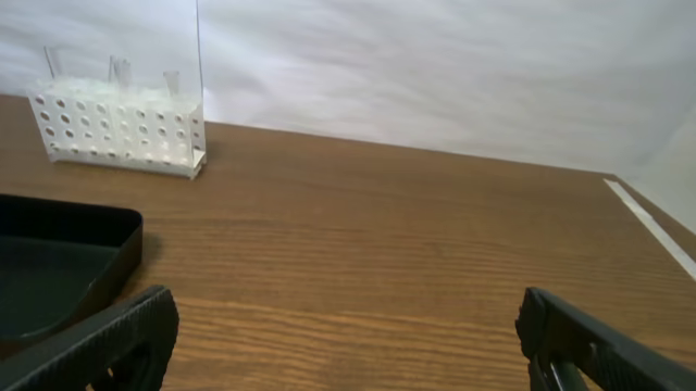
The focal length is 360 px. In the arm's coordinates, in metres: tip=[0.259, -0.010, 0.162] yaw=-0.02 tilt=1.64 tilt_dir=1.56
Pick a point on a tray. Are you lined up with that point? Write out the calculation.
Tray: pixel (60, 261)
Where the gripper would land if lowered vertically: below the picture
Offset right in the picture ≈ -0.239 m
Offset up in the picture ≈ 0.149 m
Picture right, in the arm's axes = (cos(yaw), sin(yaw)) = (cos(-0.02), sin(-0.02)) = (1.000, -0.020)
Picture up, in the arm's axes = (-sin(yaw), cos(yaw)) = (0.020, 1.000)
Move = offset right · picture right + offset up · picture up = -0.239 · (1.000, -0.020) + 0.149 · (0.020, 1.000) = (-0.236, 0.154) m
New position = tip + move = (0.259, -0.010) + (-0.236, 0.154) = (0.023, 0.144) m
Length of the move = √((-0.236)² + 0.154²) = 0.282 m
Lined up (within 0.02 m)? 0.282 ≥ 0.02, so no
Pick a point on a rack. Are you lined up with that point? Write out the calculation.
Rack: pixel (117, 124)
Where the gripper would land if lowered vertically: below the picture
Offset right in the picture ≈ -0.277 m
Offset up in the picture ≈ 0.311 m
Picture right, in the arm's axes = (cos(yaw), sin(yaw)) = (cos(-0.02), sin(-0.02)) = (1.000, -0.020)
Picture up, in the arm's axes = (-sin(yaw), cos(yaw)) = (0.020, 1.000)
Move = offset right · picture right + offset up · picture up = -0.277 · (1.000, -0.020) + 0.311 · (0.020, 1.000) = (-0.271, 0.317) m
New position = tip + move = (0.259, -0.010) + (-0.271, 0.317) = (-0.012, 0.307) m
Length of the move = √((-0.271)² + 0.317²) = 0.417 m
Lined up (within 0.02 m)? 0.417 ≥ 0.02, so no
